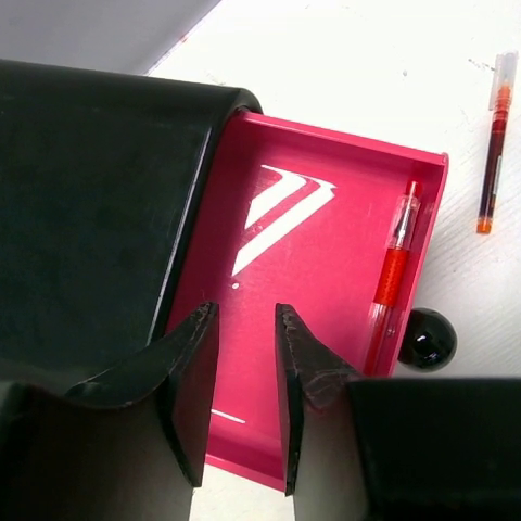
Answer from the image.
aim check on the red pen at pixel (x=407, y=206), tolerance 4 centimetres no
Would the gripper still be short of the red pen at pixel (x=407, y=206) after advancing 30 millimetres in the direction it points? yes
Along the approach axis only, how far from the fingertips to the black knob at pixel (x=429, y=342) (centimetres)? approx. 1.5 centimetres
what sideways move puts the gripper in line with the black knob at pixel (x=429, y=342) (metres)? right: 0.083 metres
